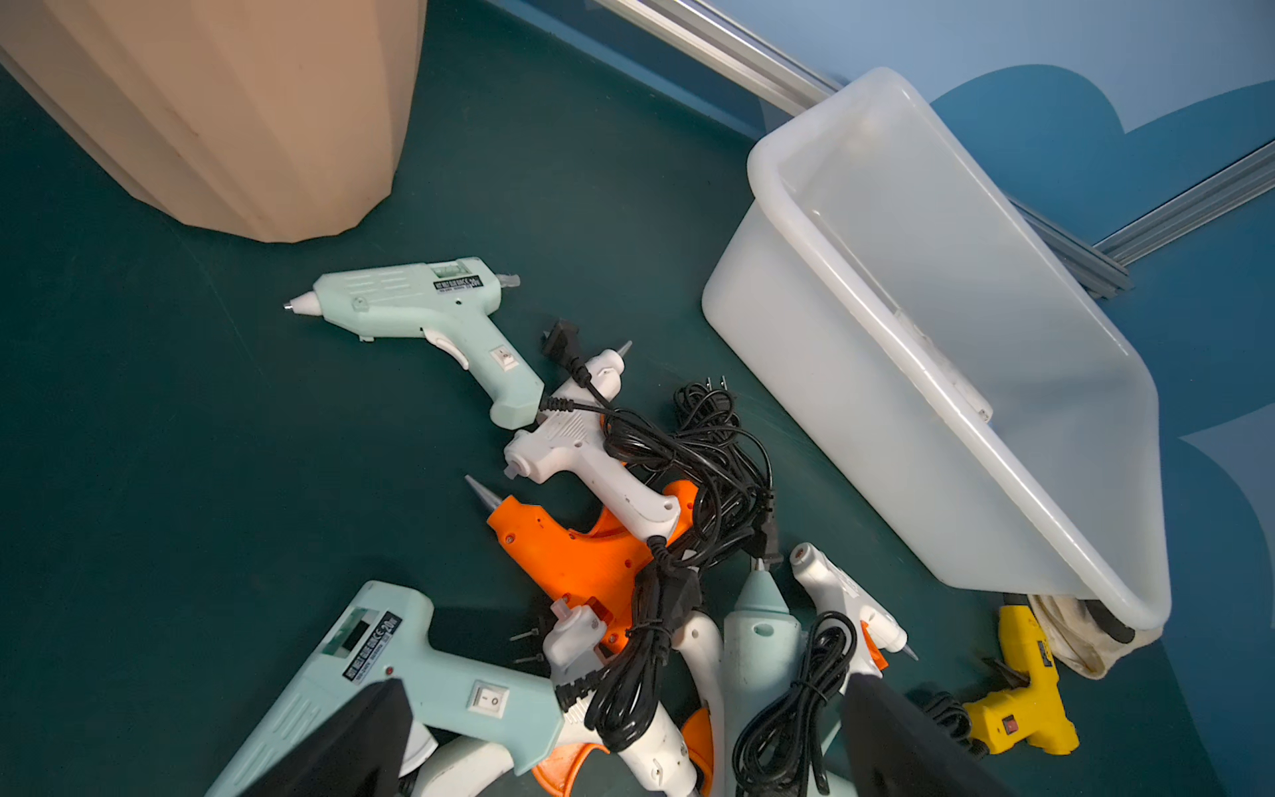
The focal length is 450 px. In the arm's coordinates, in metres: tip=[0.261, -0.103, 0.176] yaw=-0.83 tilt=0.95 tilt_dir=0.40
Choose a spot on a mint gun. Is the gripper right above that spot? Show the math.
Mint gun: pixel (414, 303)
Going straight down, the gripper lands at: (497, 657)
Error right in the image ≈ -0.069 m
Error up in the image ≈ 0.166 m
Image right, in the arm's axes = (cos(yaw), sin(yaw)) = (cos(-0.83), sin(-0.83)) = (0.675, -0.738)
Image up, in the arm's axes = (-sin(yaw), cos(yaw)) = (0.738, 0.675)
Move = error right × image right + error up × image up = -0.069 × (0.675, -0.738) + 0.166 × (0.738, 0.675) = (0.076, 0.163) m
Goal = tip + move = (0.261, -0.103) + (0.076, 0.163) = (0.337, 0.060) m
Length of the move = √(0.076² + 0.163²) = 0.180 m
Lined up (within 0.02 m)? 0.180 ≥ 0.02, so no
